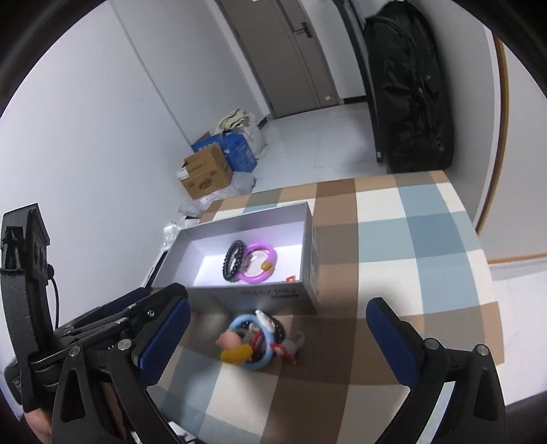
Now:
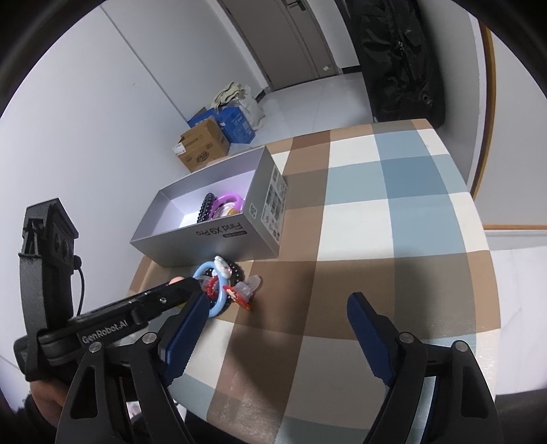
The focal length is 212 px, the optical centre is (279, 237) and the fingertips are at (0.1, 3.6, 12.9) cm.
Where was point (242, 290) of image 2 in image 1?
[290, 347]
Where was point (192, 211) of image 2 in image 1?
[215, 254]
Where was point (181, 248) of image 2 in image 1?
[220, 301]
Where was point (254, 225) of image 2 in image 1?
[307, 291]
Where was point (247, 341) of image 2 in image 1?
[294, 392]
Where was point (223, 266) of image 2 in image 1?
[268, 321]
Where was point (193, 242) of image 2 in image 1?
[236, 298]
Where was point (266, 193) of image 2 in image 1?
[310, 253]
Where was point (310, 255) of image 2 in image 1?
[350, 312]
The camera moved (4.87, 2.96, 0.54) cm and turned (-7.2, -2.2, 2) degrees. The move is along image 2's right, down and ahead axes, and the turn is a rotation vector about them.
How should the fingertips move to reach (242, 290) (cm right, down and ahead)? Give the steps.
Match in image 1: (290, 347)
Lens distortion: large, but it mostly cancels out here
Without the rotation = (290, 347) rotated by (7.2, 2.2, -2) degrees = (301, 315)
Parallax in x = 301 - 242 = 59 px
Pixels from centre = 301 - 279 = 22 px
Depth = (focal length × move right - pixels from centre × move ahead) / parallax = (212 × 4.87 - 22 × 0.54) / 59 = (1032.44 - 11.88) / 59 = 1020.56 / 59 = 17.3 cm
Right of the camera ≈ -3.1 cm
Down from the camera ≈ 4.5 cm
From the fingertips = (right, down, depth) - fingertips = (-3.1, 4.5, 17.3) - (0.1, 3.6, 12.9) = (-3.2, 0.9, 4.4) cm
Would the fingertips close on that exact spot? no
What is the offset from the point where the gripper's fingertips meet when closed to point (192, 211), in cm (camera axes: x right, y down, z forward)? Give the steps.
Match in image 1: (215, 254)
Lens distortion: too large to triangulate
Depth by eye ≈ 30.1 cm
Right of the camera ≈ -13.3 cm
Down from the camera ≈ -4.0 cm
From the fingertips = (right, down, depth) - fingertips = (-13.3, -4.0, 30.1) - (0.1, 3.6, 12.9) = (-13.4, -7.6, 17.2) cm
Would the fingertips close on that exact spot? no
